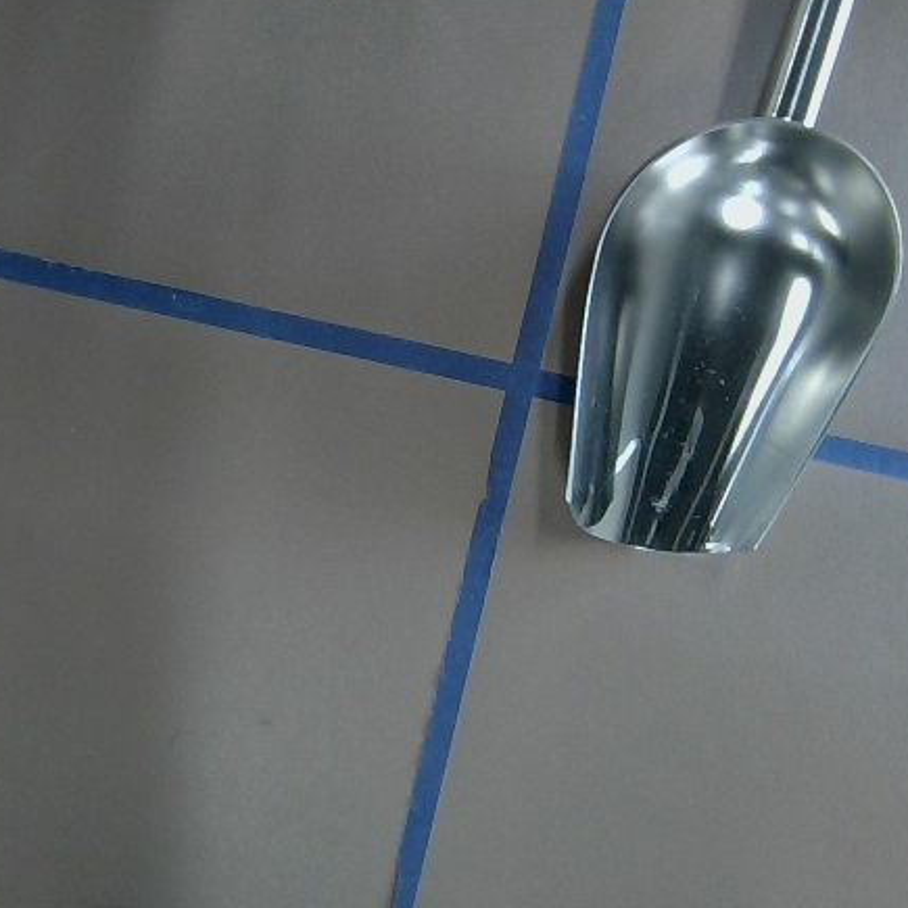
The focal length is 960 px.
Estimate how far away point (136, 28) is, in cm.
33.0
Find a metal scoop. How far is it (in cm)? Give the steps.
Pixel: (744, 282)
Edges: (637, 176), (892, 290)
Size in pixels = √((892 - 637)² + (290 - 176)²) = 279 px
Real size ≈ 9.0 cm
Distance from the camera = focal length × real size / size in pixels = 960 × 9.0 / 279 = 31.0 cm
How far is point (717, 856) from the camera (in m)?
0.354
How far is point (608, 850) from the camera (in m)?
0.352
